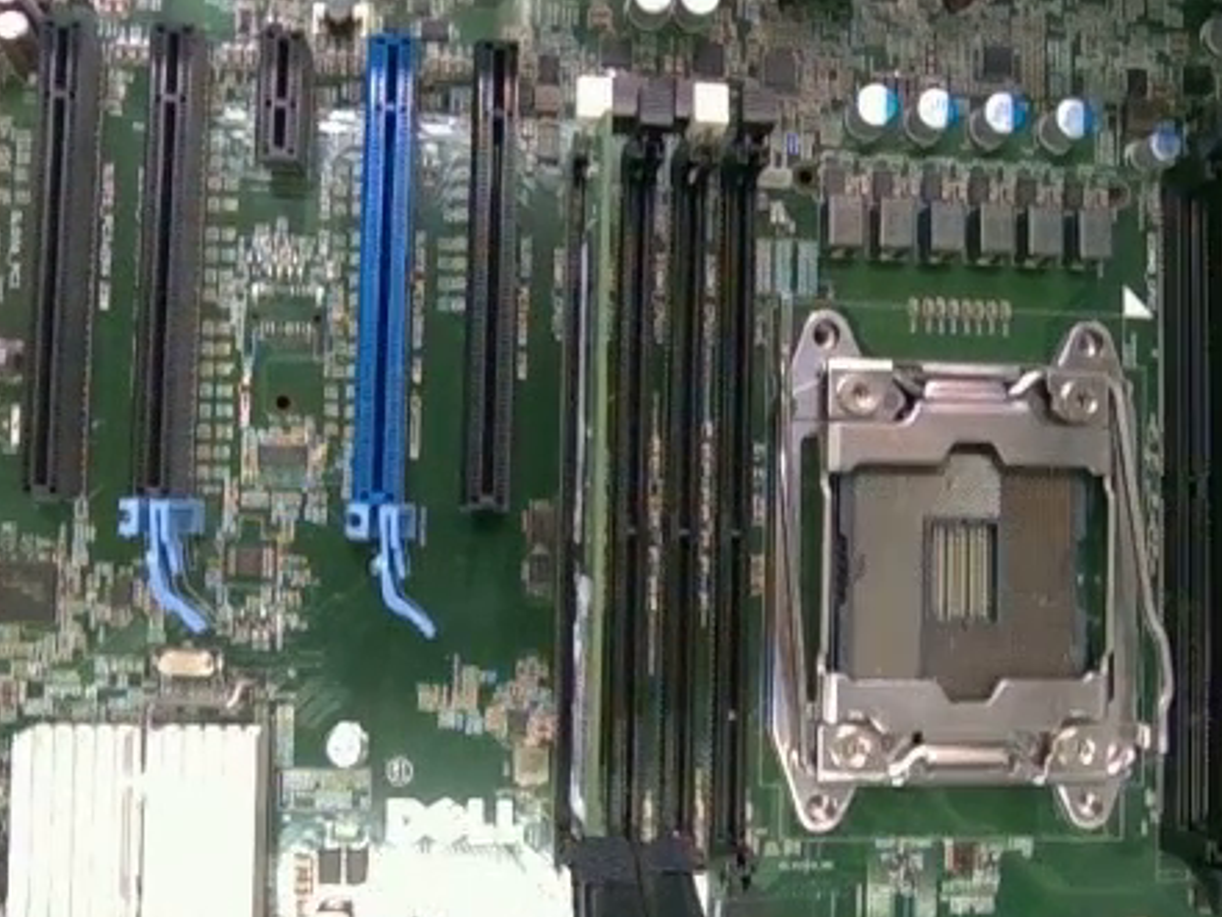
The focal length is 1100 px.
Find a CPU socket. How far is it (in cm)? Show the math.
Pixel: (960, 552)
Edge pixels: (971, 367), (971, 785)
Apparent size = 785 - 367 = 418 px
Real size ~ 8.4 cm
Depth = focal length * real size / apparent size = 1100 * 8.4 / 418 = 22.1 cm
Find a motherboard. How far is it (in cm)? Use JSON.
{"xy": [683, 328], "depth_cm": 21.8}
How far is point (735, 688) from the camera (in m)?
0.21
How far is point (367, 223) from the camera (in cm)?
20.9
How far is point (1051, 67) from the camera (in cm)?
22.8
